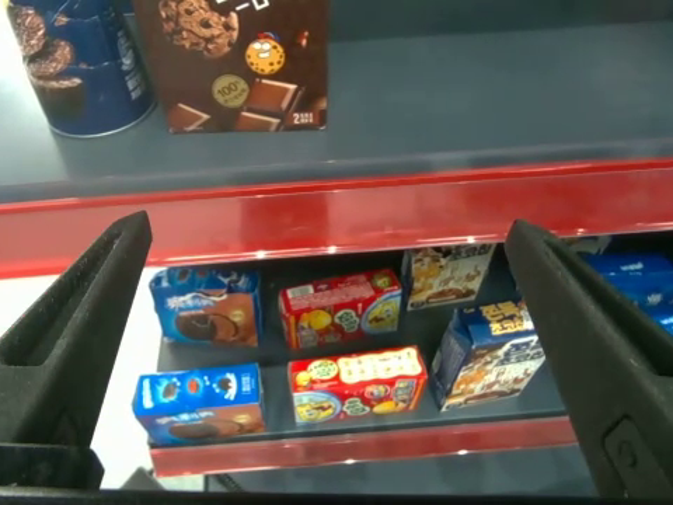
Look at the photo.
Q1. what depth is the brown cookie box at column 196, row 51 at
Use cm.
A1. About 22.3 cm.

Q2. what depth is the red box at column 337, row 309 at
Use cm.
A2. About 54.9 cm.

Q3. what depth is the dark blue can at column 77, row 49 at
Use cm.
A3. About 22.7 cm.

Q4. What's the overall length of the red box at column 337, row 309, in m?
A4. About 0.146 m.

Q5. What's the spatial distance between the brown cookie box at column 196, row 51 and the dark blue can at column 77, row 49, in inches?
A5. About 2.4 in.

